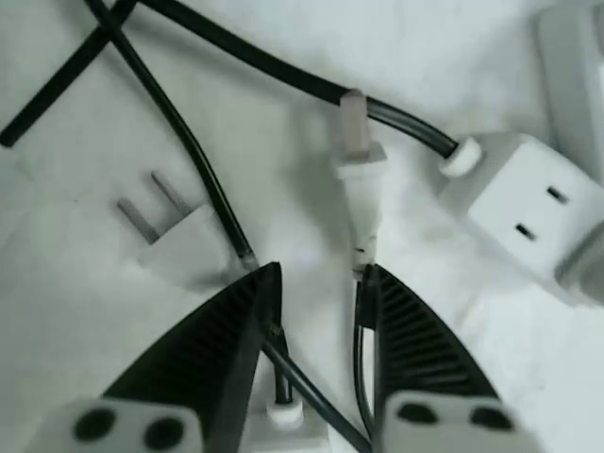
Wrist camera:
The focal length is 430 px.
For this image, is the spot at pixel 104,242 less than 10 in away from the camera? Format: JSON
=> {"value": true}
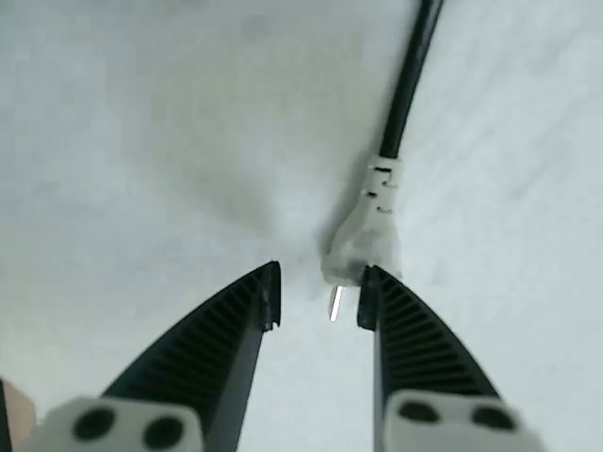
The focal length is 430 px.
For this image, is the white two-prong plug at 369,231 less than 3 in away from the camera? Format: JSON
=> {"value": false}
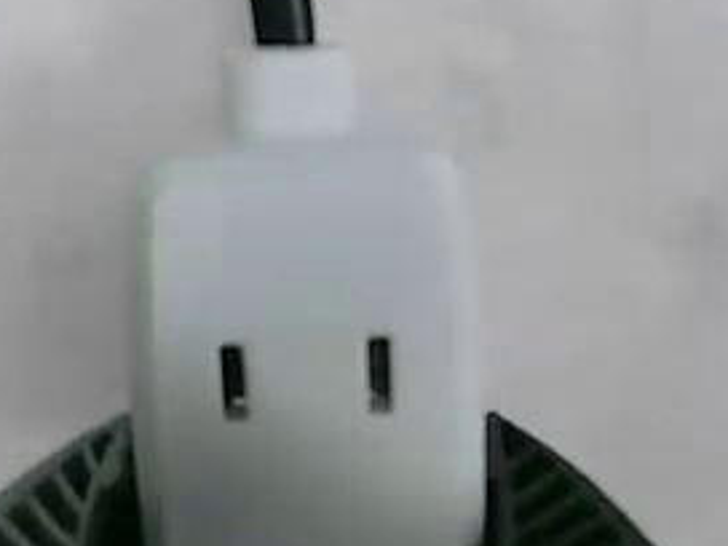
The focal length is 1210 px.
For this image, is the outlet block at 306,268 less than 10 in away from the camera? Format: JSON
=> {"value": true}
